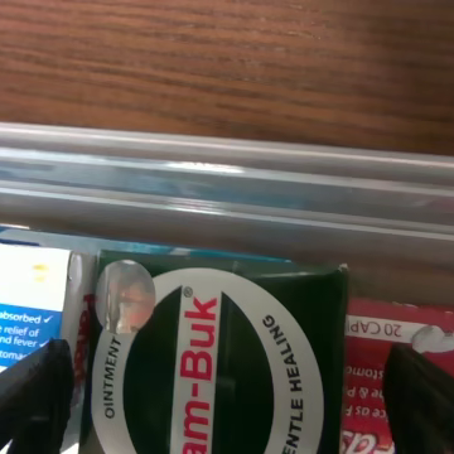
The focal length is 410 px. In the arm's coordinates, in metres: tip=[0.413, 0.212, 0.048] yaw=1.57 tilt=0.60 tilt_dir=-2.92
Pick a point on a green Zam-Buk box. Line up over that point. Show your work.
Green Zam-Buk box: pixel (218, 376)
Spot straight below the gripper: (226, 375)
Gap right in the image ≈ -0.001 m
Gap up in the image ≈ 0.002 m
Image right, in the arm's axes = (cos(yaw), sin(yaw)) = (cos(1.57), sin(1.57)) = (0.001, 1.000)
Image up, in the arm's axes = (-sin(yaw), cos(yaw)) = (-1.000, 0.001)
Move = gap right * image right + gap up * image up = -0.001 * (0.001, 1.000) + 0.002 * (-1.000, 0.001) = (-0.002, -0.001) m
New position = tip + move = (0.413, 0.212) + (-0.002, -0.001) = (0.411, 0.211) m
Distance to move = sqrt((-0.002)^2 + (-0.001)^2) = 0.002 m
Lined up already (within 0.02 m)? 0.002 < 0.02, so yes
